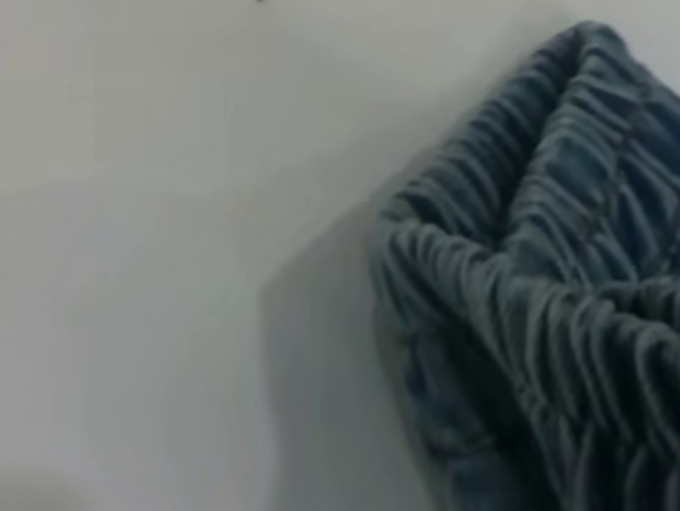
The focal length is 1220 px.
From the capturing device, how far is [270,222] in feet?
0.775

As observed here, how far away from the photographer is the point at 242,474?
21.5cm

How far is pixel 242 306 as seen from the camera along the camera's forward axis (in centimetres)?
22.6

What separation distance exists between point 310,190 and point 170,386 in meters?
0.053

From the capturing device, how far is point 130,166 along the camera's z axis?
22.5cm

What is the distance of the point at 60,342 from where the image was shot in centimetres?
20.6

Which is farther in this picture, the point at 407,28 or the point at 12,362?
the point at 407,28

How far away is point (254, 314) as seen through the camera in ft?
0.744

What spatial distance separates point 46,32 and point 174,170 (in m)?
0.032

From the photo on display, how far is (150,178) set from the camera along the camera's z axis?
0.741 ft

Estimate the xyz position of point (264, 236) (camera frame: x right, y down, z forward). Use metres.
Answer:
(-0.014, -0.004, 0.234)

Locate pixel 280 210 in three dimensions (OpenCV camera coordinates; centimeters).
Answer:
(-1.1, -0.9, 23.8)

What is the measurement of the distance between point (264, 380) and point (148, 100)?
5.6 centimetres

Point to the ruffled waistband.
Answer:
(633,338)

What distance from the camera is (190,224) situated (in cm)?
22.7

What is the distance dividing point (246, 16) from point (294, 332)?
6.7 cm
